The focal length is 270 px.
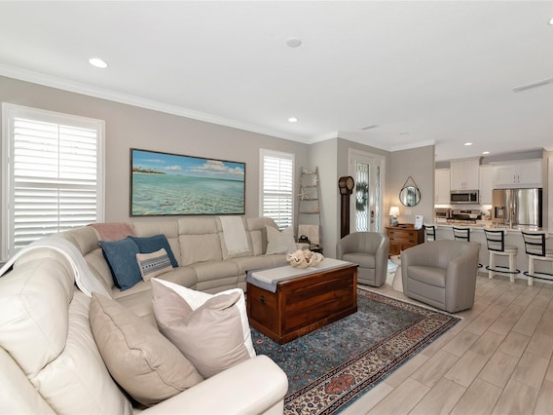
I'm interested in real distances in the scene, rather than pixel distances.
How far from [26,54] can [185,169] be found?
198 cm

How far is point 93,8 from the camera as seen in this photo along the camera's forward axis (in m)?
1.93

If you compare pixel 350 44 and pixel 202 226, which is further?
pixel 202 226

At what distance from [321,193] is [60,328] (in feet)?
15.9

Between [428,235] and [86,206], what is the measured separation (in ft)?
18.9

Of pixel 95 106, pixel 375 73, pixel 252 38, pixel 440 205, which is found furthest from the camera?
pixel 440 205

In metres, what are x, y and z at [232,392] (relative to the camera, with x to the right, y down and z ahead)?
(-0.16, 0.65, 0.95)

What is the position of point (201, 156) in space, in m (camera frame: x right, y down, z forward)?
(-1.18, -0.80, 4.22)

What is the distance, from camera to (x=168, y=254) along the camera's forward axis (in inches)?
128

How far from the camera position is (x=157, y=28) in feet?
7.03

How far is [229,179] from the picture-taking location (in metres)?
4.49

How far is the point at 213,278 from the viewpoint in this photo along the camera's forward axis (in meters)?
3.30

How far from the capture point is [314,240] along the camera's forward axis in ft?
16.7

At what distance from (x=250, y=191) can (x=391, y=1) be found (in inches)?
136

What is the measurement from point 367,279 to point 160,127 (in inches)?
150

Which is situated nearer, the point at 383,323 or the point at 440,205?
the point at 383,323

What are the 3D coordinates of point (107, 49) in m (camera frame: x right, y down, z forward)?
(-1.52, -1.43, 2.45)

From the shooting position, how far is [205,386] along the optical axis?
0.95m

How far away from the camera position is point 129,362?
0.89 meters

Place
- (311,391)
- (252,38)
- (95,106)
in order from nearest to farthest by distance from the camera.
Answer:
(311,391) < (252,38) < (95,106)

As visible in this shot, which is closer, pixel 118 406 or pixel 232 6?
pixel 118 406

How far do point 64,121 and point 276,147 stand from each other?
316 centimetres

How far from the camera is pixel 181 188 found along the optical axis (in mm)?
4026
